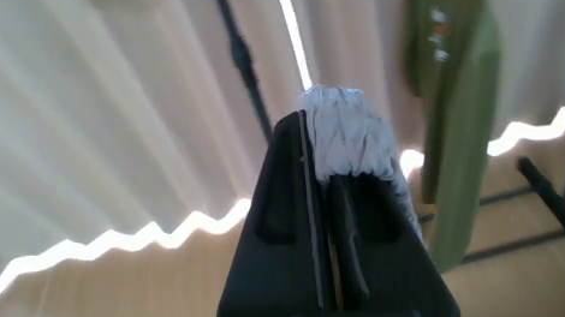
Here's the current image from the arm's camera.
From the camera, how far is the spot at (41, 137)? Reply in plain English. Roughly 0.972 meters.
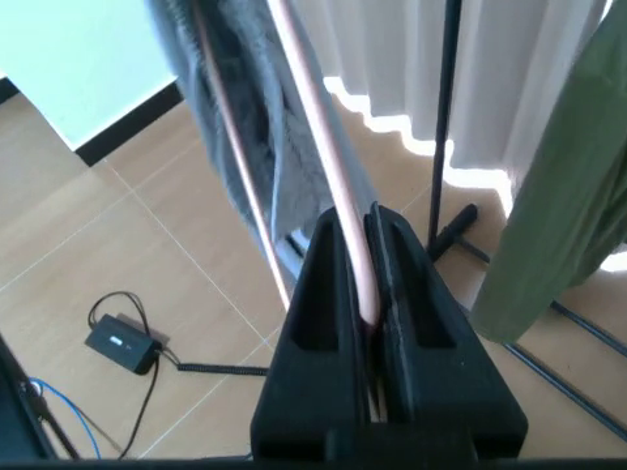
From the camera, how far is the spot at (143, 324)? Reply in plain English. Roughly 1.281 meters.
